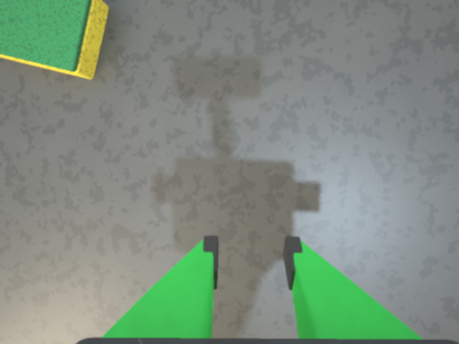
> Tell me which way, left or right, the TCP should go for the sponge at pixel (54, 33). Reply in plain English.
Relative to my fingers, the sponge at pixel (54, 33) is on my left.
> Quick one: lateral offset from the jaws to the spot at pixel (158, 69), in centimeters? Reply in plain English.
The arm's lateral step to align the jaws with the spot at pixel (158, 69) is 7 centimeters to the left.
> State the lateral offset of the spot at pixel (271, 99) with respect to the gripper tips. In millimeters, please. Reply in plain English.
The TCP must translate sideways to align with the spot at pixel (271, 99), by 26 millimeters to the right.
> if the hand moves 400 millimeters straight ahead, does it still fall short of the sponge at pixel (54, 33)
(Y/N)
N
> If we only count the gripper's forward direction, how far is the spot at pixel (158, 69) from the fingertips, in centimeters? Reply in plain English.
Moving straight along its axis, the tool tip reaches the level of the spot at pixel (158, 69) after 20 centimeters.
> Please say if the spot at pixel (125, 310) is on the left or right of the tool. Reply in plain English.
With respect to the fingers, the spot at pixel (125, 310) is located on the left.
